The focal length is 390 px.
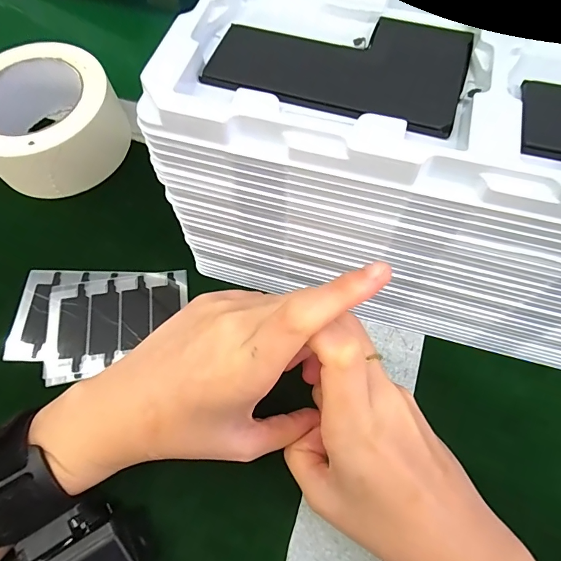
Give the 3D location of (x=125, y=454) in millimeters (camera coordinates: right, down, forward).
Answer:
(-71, 79, 179)

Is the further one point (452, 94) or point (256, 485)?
point (256, 485)

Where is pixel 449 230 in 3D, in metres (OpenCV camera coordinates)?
(0.071, -0.021, 0.165)

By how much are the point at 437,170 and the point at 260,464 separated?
182mm

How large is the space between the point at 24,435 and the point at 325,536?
0.163 meters

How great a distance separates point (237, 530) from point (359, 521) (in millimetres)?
82

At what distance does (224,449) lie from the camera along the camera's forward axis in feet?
0.623

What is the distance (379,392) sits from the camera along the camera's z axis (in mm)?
170

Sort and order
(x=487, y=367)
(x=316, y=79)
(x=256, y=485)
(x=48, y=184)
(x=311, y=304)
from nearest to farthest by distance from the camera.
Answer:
(x=311, y=304) < (x=316, y=79) < (x=256, y=485) < (x=487, y=367) < (x=48, y=184)

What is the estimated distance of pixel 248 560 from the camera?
0.699ft

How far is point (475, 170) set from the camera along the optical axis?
5.58 inches

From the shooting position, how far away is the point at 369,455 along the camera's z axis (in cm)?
16.1

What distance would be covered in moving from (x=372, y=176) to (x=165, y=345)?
0.122 metres

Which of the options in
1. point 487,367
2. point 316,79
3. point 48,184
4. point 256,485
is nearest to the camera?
point 316,79

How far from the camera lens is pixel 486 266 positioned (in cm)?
18.2

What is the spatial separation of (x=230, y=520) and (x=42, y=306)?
18.8 cm

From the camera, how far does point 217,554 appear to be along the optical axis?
0.214 m

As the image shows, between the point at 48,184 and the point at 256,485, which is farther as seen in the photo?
the point at 48,184

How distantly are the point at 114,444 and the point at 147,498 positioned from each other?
7.1 cm

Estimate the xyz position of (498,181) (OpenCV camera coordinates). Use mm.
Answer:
(78, -35, 140)

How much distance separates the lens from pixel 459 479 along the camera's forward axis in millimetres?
175

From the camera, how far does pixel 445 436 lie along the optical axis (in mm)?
229

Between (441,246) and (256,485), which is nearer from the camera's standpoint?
(441,246)
